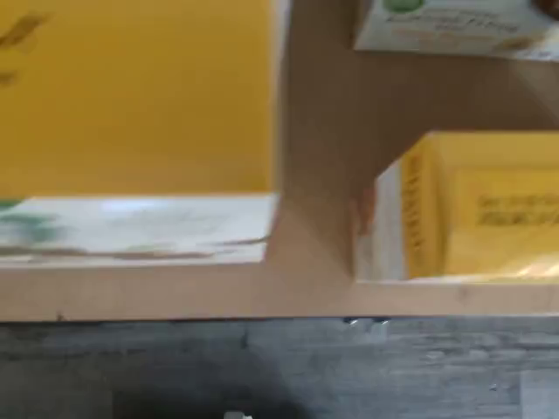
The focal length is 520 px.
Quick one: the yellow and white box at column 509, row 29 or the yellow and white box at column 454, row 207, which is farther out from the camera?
The yellow and white box at column 509, row 29.
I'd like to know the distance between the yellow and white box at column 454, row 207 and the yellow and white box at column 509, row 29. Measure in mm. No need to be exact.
About 163 millimetres.
